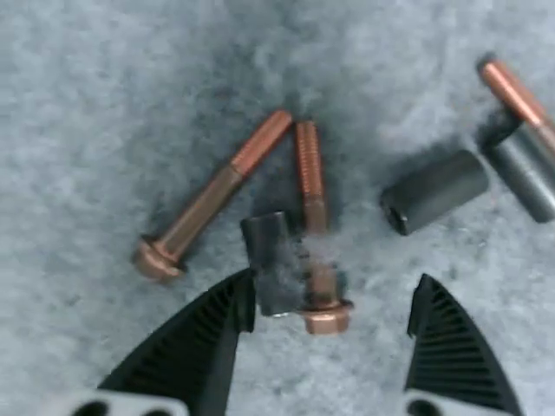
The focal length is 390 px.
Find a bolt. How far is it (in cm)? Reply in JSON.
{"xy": [310, 185], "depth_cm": 14.1}
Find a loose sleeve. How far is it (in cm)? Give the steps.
Position in the image: (434, 191)
Opposite edges: (386, 217), (483, 163)
Span in the image = sqrt((483 - 386)^2 + (217 - 163)^2) = 111 px
Actual span ≈ 3.9 cm
Depth = focal length * actual span / span in the image = 390 * 3.9 / 111 = 13.7 cm
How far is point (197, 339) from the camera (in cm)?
9.5
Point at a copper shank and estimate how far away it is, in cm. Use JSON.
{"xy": [507, 87], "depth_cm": 14.5}
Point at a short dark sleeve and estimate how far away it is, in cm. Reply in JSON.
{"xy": [270, 261], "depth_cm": 13.5}
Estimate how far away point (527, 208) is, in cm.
14.4
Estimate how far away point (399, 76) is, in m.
0.150
